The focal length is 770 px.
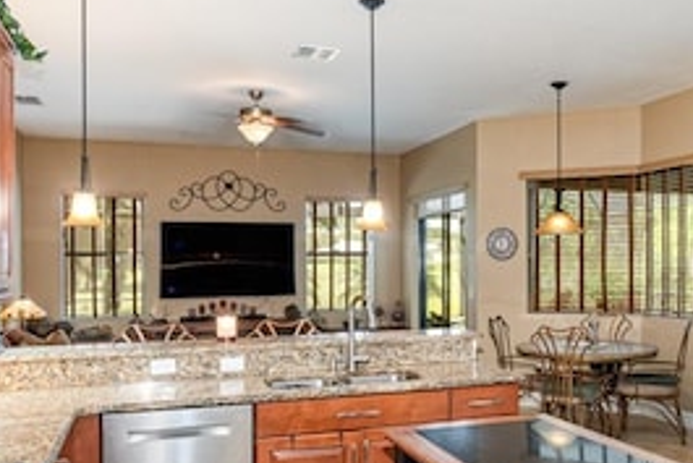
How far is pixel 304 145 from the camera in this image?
10.2m

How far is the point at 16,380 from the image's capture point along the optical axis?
3.66 metres

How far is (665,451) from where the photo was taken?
18.3ft

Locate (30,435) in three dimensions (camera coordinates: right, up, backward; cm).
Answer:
(-105, -70, -273)

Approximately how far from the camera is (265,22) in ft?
17.1

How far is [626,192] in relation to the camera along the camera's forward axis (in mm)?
7600

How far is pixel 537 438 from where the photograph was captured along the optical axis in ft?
7.63

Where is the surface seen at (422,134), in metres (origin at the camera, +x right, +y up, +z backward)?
(0.94, 1.12, -9.25)

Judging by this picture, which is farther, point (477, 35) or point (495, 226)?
point (495, 226)

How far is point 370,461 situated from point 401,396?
33 cm

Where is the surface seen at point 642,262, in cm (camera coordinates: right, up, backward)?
(297, -31, -742)

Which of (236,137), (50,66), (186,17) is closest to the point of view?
(186,17)

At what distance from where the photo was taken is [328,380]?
3.97 metres

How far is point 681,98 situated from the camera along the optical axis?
6819mm

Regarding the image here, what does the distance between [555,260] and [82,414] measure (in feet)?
18.7

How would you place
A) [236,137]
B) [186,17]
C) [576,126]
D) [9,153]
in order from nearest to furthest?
[9,153]
[186,17]
[576,126]
[236,137]

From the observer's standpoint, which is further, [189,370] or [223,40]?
[223,40]

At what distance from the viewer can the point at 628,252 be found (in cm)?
753

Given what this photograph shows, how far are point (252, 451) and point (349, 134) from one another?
6.33 metres

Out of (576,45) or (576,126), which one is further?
(576,126)

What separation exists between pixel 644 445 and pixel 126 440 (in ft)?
13.9

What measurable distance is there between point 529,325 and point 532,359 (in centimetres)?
100

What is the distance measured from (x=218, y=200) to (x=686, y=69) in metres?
6.18
